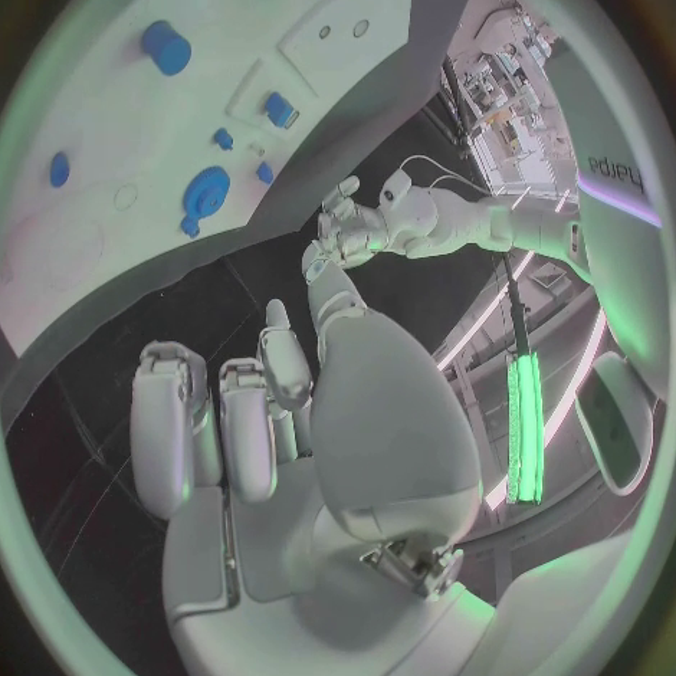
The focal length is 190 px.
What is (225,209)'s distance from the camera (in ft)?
0.81

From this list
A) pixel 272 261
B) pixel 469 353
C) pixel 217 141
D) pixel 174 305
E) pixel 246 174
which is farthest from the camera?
pixel 469 353

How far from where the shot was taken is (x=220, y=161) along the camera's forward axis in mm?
160

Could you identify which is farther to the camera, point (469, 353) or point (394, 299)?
point (469, 353)

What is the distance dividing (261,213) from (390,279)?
832 millimetres

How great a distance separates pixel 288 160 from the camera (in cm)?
27.4

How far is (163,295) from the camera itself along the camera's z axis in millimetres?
520

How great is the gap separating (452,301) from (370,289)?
0.63 metres

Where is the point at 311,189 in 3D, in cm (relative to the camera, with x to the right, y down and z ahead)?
(-7.2, -33.5, 48.1)

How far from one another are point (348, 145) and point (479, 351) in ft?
11.33

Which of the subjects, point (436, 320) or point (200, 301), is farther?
point (436, 320)

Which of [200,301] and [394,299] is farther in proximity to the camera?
[394,299]

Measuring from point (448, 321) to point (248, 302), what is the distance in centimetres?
125.4

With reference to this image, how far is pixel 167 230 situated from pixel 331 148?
13.82 inches

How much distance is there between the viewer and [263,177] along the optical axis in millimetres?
232

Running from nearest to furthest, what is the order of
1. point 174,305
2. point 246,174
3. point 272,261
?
1. point 246,174
2. point 174,305
3. point 272,261

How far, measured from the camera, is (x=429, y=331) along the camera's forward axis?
1224 mm

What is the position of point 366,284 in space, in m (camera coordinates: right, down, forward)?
(0.153, -0.235, 1.035)

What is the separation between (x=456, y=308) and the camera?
4.023ft

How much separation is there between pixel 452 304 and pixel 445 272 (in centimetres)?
20.2

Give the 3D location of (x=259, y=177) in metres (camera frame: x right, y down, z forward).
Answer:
(-0.113, -0.189, 0.233)

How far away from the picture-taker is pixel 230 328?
29.93 inches

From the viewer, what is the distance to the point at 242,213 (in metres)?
0.30
